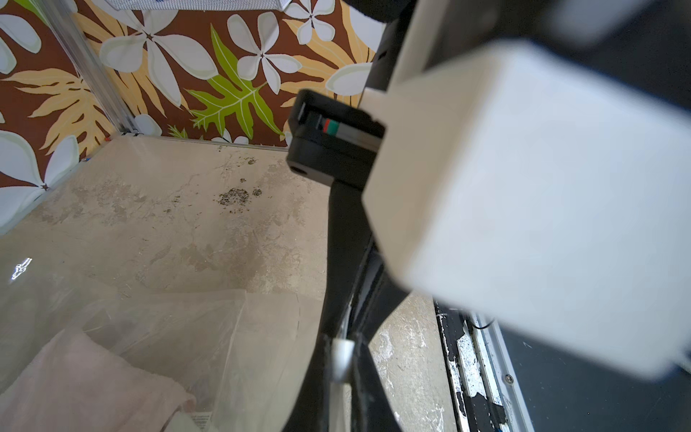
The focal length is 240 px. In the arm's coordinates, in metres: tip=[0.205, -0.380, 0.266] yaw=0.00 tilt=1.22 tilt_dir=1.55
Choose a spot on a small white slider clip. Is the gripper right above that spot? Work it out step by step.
Small white slider clip: at (342, 355)
Spot straight below the gripper: (343, 348)
Error right in the picture ≈ -0.001 m
Error up in the picture ≈ -0.005 m
Picture right, in the arm's axes = (cos(yaw), sin(yaw)) = (cos(0.00), sin(0.00)) = (1.000, 0.000)
Picture up, in the arm's axes = (-sin(yaw), cos(yaw)) = (0.000, 1.000)
Move = error right × picture right + error up × picture up = -0.001 × (1.000, 0.000) + (-0.005) × (0.000, 1.000) = (-0.001, -0.005) m
New position = tip + move = (0.205, -0.380) + (-0.001, -0.005) = (0.204, -0.385) m
Length of the move = √((-0.001)² + (-0.005)²) = 0.005 m
Lined up (within 0.02 m)? 0.005 < 0.02, so yes
